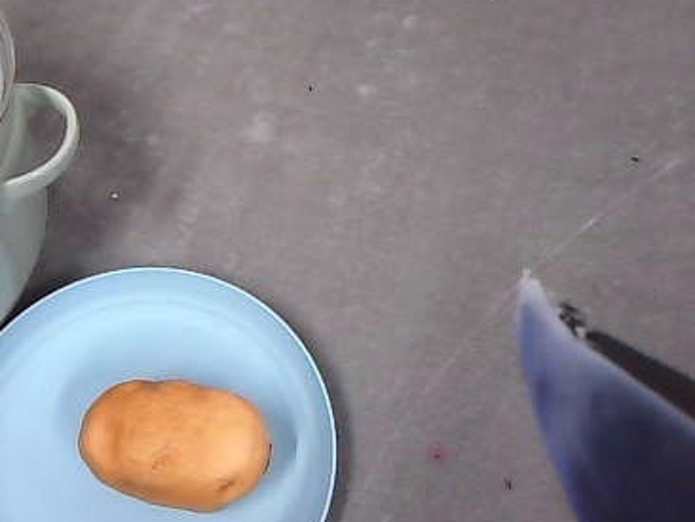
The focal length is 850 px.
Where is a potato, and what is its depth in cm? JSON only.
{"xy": [173, 443], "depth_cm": 40.4}
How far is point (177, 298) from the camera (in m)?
0.50
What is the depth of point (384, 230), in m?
0.55
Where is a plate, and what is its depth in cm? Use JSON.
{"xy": [42, 424], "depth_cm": 46.2}
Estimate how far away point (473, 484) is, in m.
0.45
